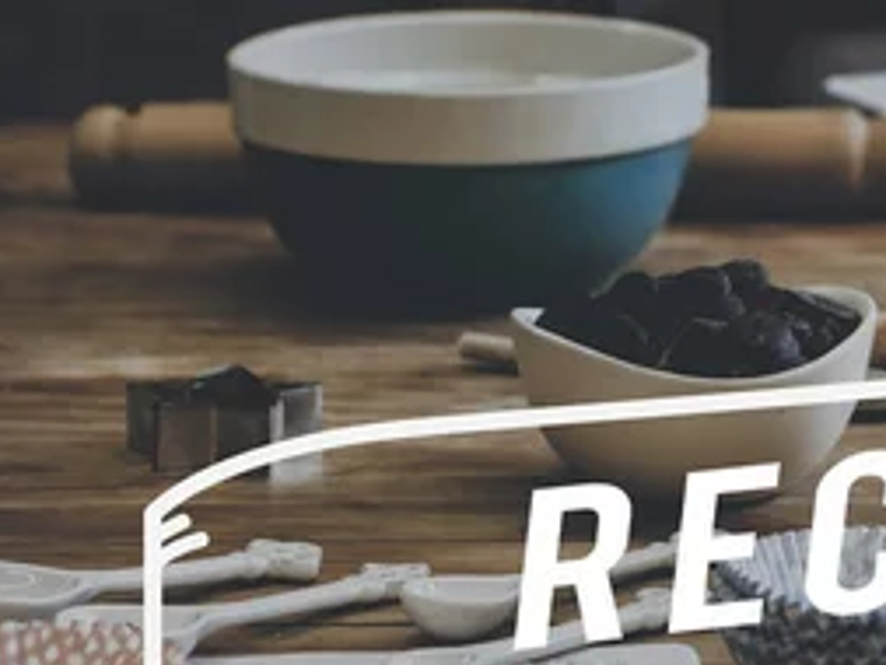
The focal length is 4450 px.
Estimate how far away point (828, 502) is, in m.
1.542
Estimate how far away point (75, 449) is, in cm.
164.1
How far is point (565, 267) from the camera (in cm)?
183.4
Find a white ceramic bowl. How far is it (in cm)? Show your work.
Pixel: (688, 435)
Endpoints: (530, 404), (852, 407)
Apparent span = √((852 - 530)² + (407 - 404)²) = 322 px
Physical span ≈ 11.2 cm
Distance = focal length × physical span / apparent span = 4450 × 11.2 / 322 = 154.8 cm
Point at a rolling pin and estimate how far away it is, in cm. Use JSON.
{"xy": [712, 173], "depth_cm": 204.7}
